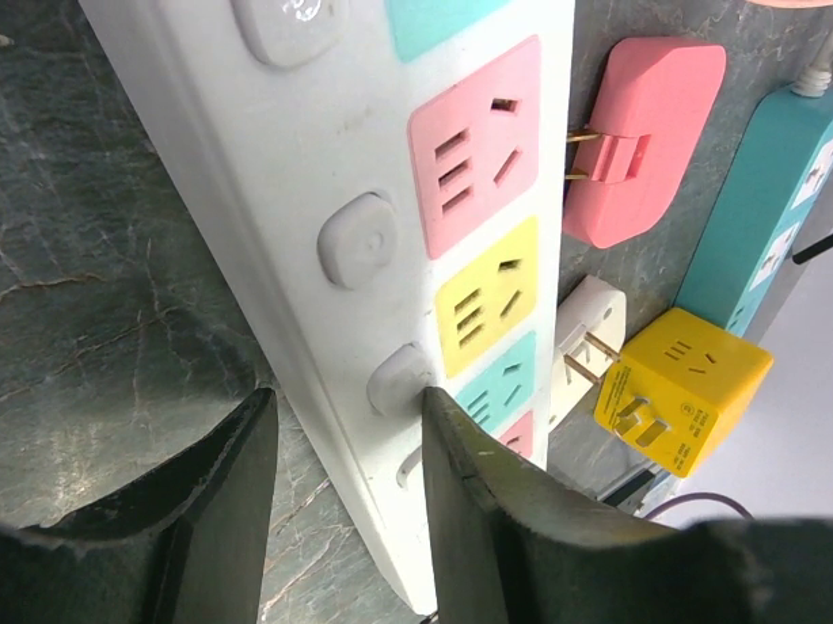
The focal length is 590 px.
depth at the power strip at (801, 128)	0.263 meters
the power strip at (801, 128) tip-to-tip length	0.119 meters
